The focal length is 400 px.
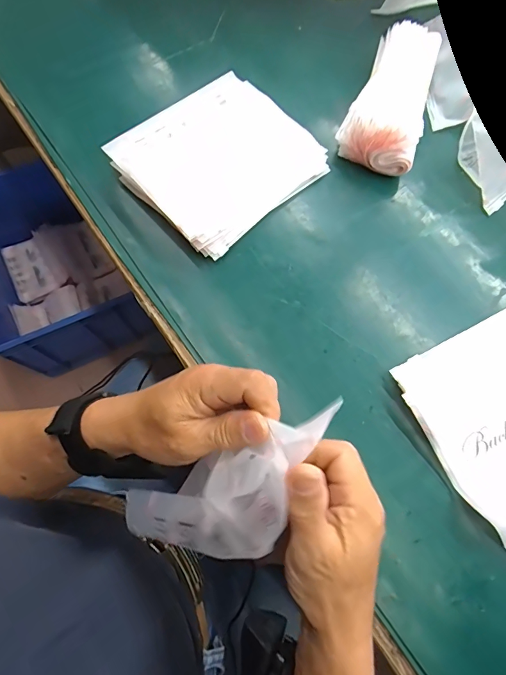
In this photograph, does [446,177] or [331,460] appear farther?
[446,177]

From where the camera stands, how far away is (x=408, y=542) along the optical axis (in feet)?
1.140

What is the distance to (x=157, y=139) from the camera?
0.448m

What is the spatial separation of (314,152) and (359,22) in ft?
0.887

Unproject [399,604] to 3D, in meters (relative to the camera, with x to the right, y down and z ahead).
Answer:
(0.122, 0.221, 0.330)

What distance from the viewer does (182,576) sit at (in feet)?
1.339

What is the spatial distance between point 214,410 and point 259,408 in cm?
3.4

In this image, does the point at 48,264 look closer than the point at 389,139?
No

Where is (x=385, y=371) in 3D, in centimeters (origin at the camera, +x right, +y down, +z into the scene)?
(13.2, 3.3, 39.7)

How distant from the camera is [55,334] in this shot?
92.6 centimetres

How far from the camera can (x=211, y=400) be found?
0.898 feet

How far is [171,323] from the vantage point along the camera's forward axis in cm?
41.3

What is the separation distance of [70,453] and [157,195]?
26.6 centimetres

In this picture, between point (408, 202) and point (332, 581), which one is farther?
point (408, 202)

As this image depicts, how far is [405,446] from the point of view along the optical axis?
375 mm

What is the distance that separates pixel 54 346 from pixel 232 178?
706mm

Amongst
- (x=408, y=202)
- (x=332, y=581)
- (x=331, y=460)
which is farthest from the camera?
(x=408, y=202)

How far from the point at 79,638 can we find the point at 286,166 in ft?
1.522

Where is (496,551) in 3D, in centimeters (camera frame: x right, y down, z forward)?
(21.1, 18.5, 34.5)

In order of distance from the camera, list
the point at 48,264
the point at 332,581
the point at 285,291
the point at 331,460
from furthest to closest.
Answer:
the point at 48,264, the point at 285,291, the point at 331,460, the point at 332,581

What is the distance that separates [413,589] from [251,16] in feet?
2.306

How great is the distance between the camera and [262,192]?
1.499 ft

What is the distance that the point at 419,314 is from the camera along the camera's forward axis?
416 millimetres
